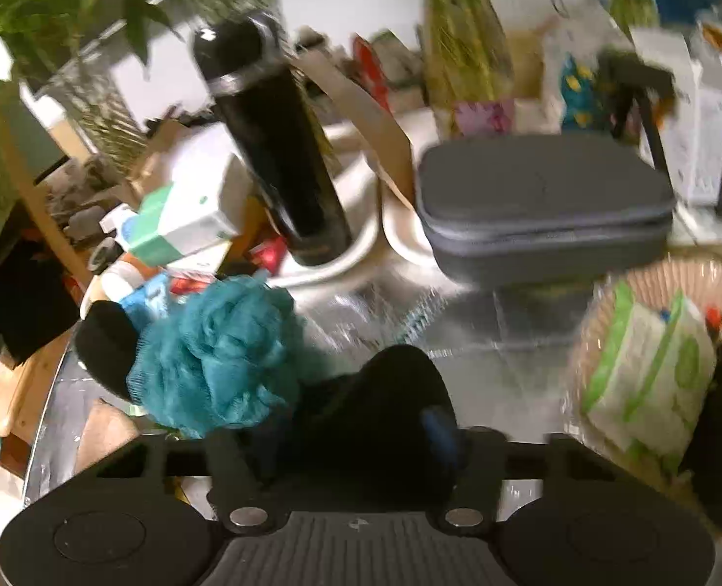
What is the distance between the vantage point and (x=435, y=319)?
285 millimetres

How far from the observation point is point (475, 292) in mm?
291

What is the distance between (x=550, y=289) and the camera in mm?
273

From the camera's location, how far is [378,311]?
304 millimetres

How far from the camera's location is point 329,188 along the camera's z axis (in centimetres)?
30.8

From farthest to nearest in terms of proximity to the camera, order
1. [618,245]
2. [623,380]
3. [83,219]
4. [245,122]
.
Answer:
[83,219]
[245,122]
[618,245]
[623,380]

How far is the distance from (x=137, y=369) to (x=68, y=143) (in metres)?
1.256

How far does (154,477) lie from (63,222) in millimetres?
1158

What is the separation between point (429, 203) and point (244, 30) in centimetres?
17.6

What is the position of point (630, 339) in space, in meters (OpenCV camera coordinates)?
(0.178, 0.026, 0.193)

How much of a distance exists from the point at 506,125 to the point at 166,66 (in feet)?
2.975

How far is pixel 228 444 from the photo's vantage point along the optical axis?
0.078 metres

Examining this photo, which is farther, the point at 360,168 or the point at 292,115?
the point at 360,168

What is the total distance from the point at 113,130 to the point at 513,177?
0.497m

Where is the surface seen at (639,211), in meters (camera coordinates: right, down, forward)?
(0.185, -0.059, 0.189)

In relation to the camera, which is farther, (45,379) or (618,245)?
(45,379)

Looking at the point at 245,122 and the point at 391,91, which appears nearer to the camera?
the point at 245,122

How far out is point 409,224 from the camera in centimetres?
33.6

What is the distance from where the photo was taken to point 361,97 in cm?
30.6

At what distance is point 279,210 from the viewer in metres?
0.310

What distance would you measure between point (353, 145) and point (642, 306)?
0.411m

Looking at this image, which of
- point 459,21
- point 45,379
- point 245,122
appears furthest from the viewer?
point 45,379

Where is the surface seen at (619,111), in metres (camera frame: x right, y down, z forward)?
(0.284, -0.209, 0.294)
